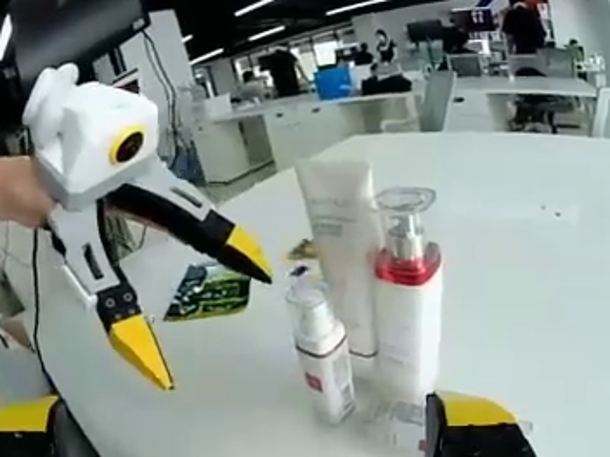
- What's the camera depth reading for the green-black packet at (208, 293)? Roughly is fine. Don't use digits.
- forty-eight centimetres
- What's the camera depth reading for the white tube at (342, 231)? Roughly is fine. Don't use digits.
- twenty-five centimetres
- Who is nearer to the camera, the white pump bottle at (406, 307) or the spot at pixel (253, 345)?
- the white pump bottle at (406, 307)
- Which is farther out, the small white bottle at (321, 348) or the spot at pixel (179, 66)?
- the spot at pixel (179, 66)
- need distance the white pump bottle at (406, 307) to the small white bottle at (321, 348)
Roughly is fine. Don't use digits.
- six centimetres
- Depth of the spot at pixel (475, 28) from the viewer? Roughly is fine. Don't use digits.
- four hundred thirteen centimetres
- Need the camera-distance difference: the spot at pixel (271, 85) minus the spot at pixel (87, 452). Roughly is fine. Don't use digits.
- four hundred fifty-one centimetres
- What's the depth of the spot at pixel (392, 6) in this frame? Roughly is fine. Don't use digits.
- five hundred sixteen centimetres
